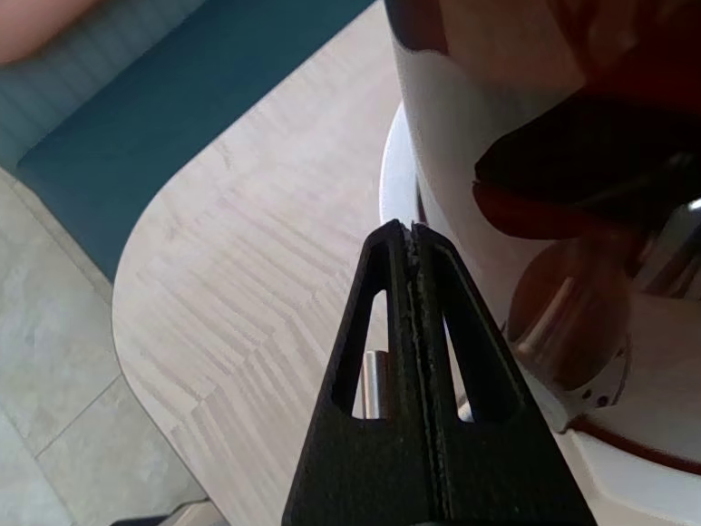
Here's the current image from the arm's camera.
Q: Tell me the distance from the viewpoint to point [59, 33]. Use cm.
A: The depth is 97.1 cm.
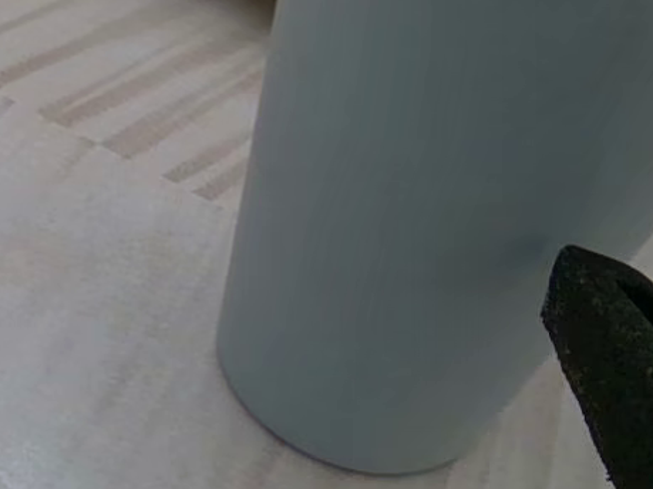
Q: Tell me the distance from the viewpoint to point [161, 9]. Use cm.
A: The depth is 32.9 cm.
